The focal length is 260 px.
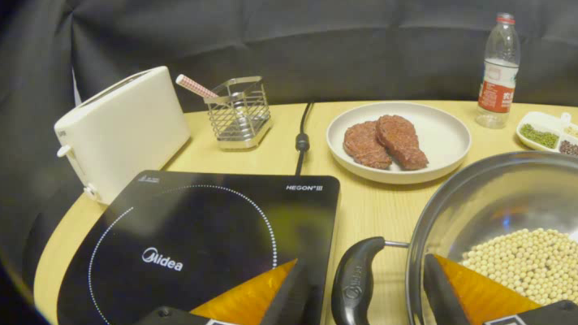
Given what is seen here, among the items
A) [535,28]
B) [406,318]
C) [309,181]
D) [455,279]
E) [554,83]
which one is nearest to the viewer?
[455,279]

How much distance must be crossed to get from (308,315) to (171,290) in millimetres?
106

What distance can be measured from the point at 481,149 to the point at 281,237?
0.339 metres

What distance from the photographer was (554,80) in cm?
34.7

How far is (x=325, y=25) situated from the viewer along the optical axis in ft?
1.494

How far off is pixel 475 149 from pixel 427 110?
0.119m

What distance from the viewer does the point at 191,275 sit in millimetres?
174

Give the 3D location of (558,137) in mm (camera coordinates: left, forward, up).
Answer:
(-451, 261, 43)

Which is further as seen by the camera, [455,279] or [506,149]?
[506,149]

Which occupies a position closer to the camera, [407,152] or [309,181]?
[309,181]

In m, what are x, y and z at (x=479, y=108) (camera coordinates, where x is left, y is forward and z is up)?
(-0.338, 0.366, 0.112)

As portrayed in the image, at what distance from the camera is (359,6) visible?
41.2 cm

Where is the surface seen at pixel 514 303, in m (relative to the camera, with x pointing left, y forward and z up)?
(-0.084, 0.060, -0.070)

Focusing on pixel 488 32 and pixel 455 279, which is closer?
pixel 455 279

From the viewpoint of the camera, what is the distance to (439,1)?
35.4 centimetres

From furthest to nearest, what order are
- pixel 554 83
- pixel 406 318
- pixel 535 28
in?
pixel 554 83 → pixel 535 28 → pixel 406 318

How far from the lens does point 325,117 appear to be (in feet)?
1.643

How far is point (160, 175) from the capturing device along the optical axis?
30.4cm

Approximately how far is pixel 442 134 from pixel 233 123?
35.5 centimetres

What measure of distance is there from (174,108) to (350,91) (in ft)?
1.220

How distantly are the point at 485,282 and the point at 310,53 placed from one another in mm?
534

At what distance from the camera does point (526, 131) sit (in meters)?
0.304

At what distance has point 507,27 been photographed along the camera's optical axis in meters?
0.254
